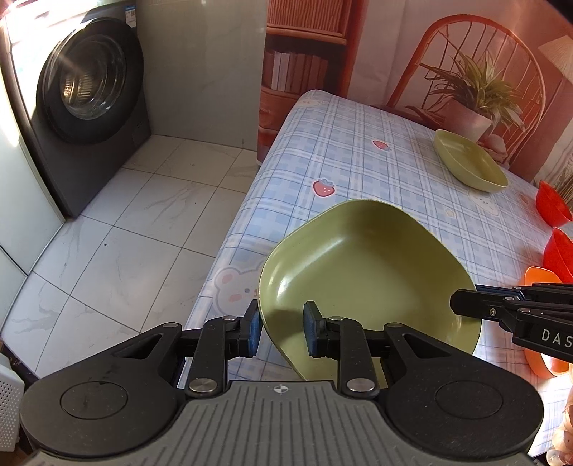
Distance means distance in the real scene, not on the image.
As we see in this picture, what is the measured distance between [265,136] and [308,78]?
0.211 meters

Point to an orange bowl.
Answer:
(541, 280)

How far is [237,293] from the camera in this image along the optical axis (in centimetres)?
20.1

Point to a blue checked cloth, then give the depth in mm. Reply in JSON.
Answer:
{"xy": [358, 158], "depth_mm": 334}

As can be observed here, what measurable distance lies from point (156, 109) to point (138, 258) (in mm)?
759

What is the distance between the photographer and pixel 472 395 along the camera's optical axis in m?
0.045

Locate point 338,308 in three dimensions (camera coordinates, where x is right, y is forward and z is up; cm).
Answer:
(3.7, 16.9, -4.4)

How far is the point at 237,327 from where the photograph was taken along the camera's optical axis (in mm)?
103

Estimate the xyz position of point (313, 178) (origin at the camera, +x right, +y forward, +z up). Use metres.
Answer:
(0.037, 0.295, 0.072)

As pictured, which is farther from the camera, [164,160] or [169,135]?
[169,135]

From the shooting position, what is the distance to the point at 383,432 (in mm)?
43

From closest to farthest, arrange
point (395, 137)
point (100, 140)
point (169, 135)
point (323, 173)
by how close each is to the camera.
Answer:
point (323, 173), point (395, 137), point (100, 140), point (169, 135)

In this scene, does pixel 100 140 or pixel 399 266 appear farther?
pixel 100 140

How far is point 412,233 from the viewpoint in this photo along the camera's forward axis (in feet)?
0.595

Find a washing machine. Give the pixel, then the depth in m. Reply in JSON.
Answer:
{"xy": [90, 79], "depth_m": 0.659}

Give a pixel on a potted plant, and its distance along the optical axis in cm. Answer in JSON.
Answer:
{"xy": [473, 97], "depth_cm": 44.2}

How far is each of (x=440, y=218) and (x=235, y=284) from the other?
0.830 ft

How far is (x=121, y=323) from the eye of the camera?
639 mm

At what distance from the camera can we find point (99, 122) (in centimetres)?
73.3

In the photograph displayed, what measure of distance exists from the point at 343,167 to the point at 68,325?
0.853 metres

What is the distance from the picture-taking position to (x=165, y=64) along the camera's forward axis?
2.872 ft

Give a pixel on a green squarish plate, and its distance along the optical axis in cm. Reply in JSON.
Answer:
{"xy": [362, 272], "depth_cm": 18.4}
